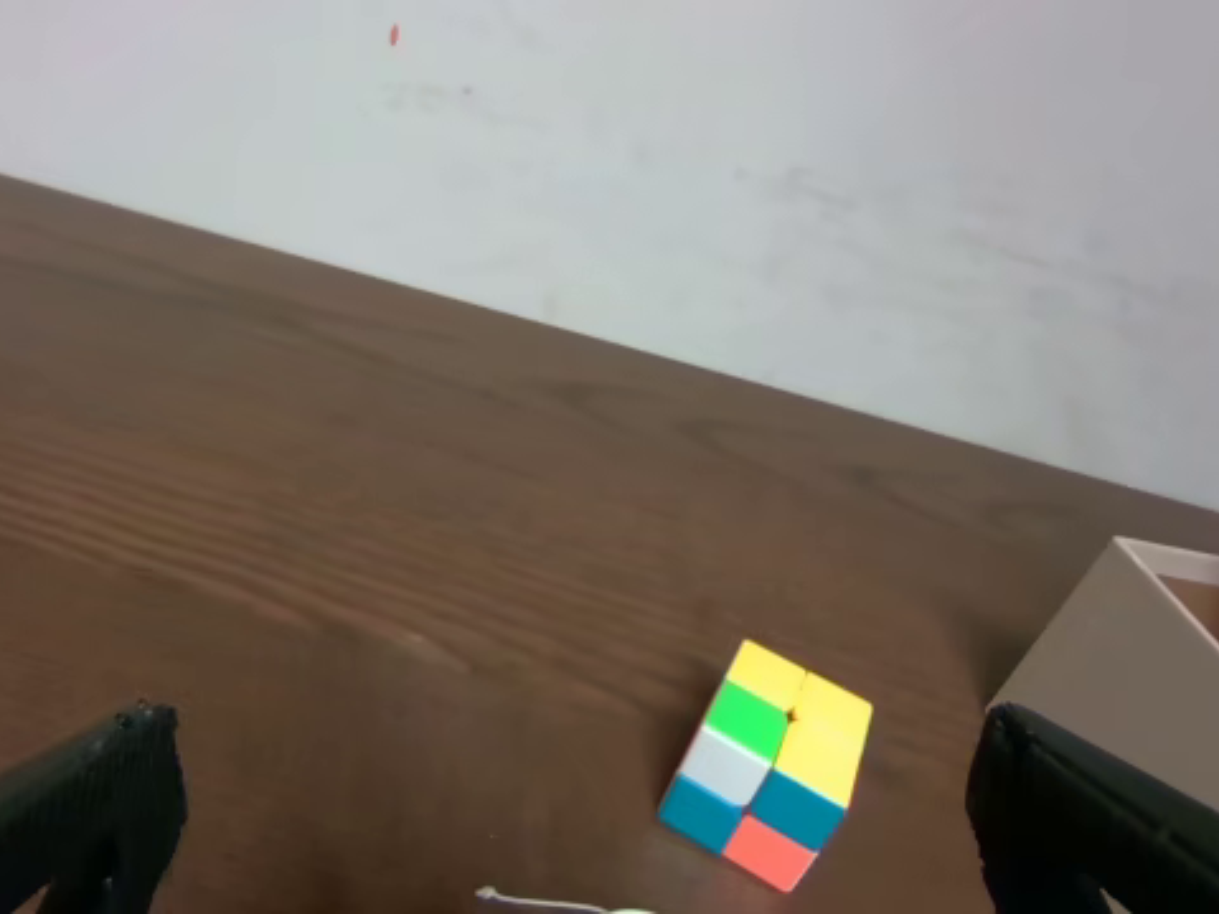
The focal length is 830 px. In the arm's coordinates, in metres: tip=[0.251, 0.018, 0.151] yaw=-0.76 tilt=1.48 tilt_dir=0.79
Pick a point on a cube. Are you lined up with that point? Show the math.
Cube: pixel (758, 795)
Where the gripper would land, going straight down: below the picture
Error right in the picture ~ 0.097 m
Error up in the picture ~ 0.102 m
Picture right, in the arm's axes = (cos(yaw), sin(yaw)) = (cos(-0.76), sin(-0.76)) = (0.725, -0.689)
Picture up, in the arm's axes = (-sin(yaw), cos(yaw)) = (0.689, 0.725)
Move = error right * picture right + error up * picture up = 0.097 * (0.725, -0.689) + 0.102 * (0.689, 0.725) = (0.141, 0.007) m
Goal = tip + move = (0.251, 0.018) + (0.141, 0.007) = (0.392, 0.025) m
Length of the move = sqrt(0.141**2 + 0.007**2) = 0.141 m
Lined up (within 0.02 m)? 0.141 >= 0.02, so no
